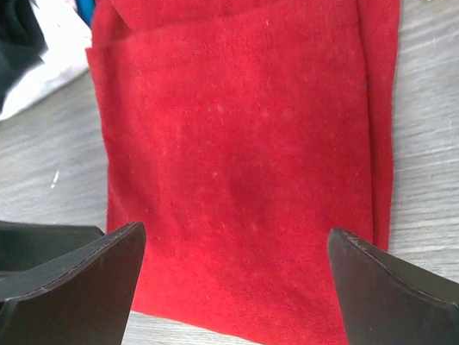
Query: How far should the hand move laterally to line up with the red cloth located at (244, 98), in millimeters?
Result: 4 mm to the right, roughly.
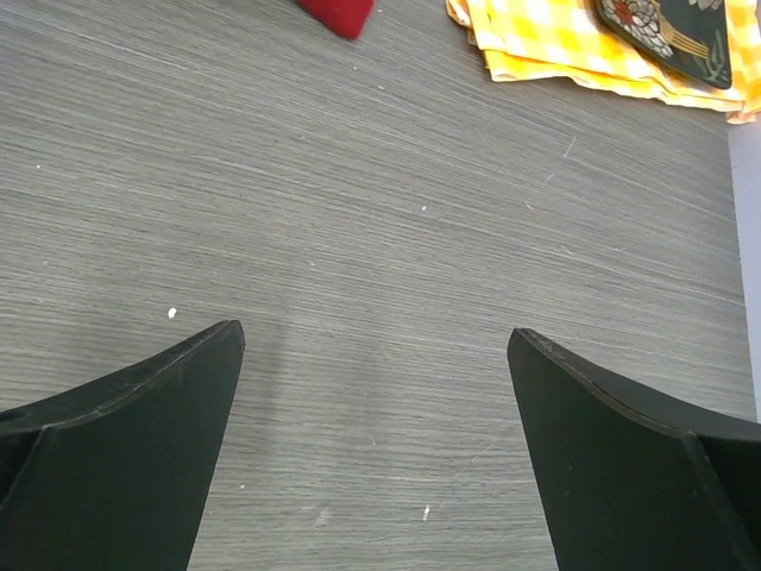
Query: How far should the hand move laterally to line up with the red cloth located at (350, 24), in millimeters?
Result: 20 mm to the left, roughly.
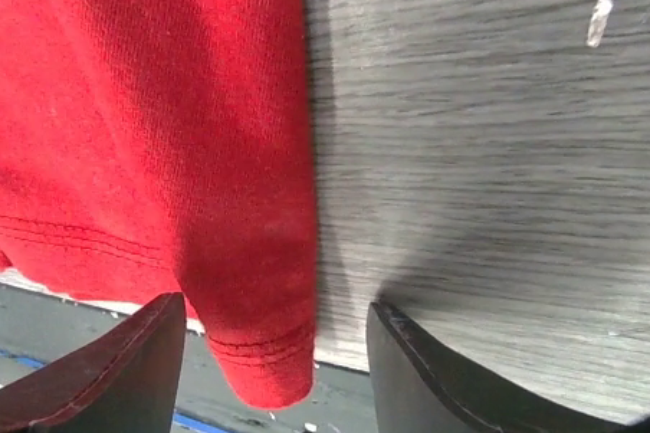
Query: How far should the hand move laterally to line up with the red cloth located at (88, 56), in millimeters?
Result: 38 mm to the left, roughly.
